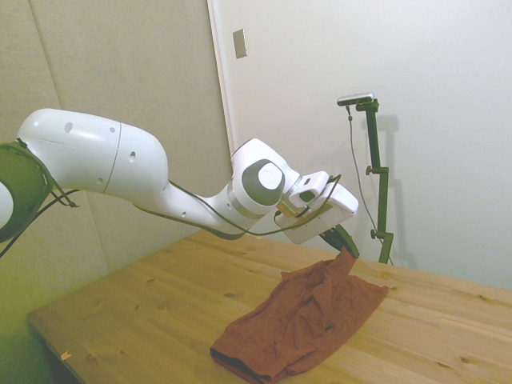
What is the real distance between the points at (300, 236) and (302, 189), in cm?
14.7
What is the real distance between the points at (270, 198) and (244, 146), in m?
0.131
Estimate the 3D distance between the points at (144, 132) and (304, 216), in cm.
37.4
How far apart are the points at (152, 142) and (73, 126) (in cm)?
10.2
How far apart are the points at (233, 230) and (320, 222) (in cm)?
18.7
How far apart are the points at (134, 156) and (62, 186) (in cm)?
10.3
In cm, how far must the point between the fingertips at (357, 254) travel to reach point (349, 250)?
2.8
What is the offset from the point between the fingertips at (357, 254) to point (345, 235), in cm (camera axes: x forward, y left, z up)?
-1.9, 3.2, 4.5
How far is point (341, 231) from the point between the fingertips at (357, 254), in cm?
7.2
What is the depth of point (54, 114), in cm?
40.6
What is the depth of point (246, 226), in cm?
61.8
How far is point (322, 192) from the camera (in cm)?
61.5
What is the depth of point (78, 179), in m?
0.421
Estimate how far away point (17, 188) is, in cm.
33.7
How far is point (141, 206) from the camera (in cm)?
52.2
